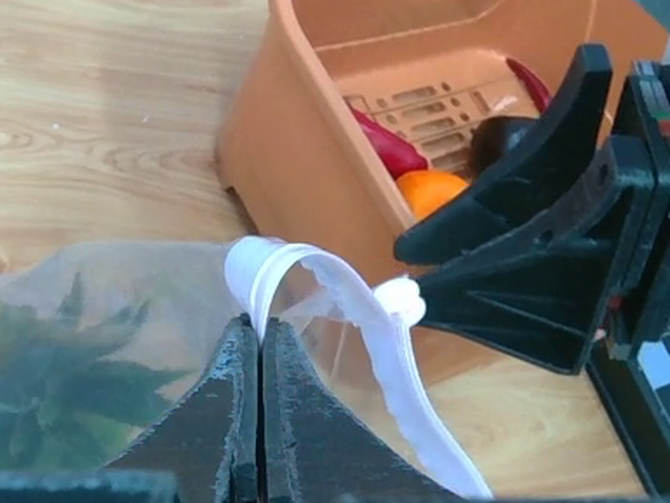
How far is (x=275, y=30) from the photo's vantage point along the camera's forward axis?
39.5cm

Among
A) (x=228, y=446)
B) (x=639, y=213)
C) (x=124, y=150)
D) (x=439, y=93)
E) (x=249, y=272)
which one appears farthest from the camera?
(x=439, y=93)

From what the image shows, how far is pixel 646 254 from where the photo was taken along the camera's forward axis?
0.832 ft

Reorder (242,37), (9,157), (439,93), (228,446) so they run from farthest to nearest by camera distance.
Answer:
(439,93) → (242,37) → (9,157) → (228,446)

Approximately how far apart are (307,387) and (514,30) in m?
0.631

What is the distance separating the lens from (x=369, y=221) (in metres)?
0.390

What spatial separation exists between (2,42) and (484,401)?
1.395 ft

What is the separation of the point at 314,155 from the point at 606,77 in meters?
0.173

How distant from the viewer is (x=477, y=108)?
668mm

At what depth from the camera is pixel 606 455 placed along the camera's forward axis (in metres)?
0.587

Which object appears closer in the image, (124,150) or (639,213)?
(639,213)

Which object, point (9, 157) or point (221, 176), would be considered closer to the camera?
point (9, 157)

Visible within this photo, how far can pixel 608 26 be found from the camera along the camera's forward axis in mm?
652

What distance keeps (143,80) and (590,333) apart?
37.9 cm

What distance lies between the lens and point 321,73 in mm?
382

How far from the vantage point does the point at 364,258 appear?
406 mm

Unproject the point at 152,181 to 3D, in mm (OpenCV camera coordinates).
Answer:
(-126, -48, 506)

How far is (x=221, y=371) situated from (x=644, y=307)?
203mm

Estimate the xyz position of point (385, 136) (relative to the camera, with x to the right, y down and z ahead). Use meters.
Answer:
(0.034, -0.081, 0.535)

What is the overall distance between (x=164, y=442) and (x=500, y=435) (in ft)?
1.624

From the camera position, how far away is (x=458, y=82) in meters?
0.671

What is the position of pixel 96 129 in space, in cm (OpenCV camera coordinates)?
(-16.4, -8.4, 50.5)

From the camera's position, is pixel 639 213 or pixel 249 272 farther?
pixel 639 213
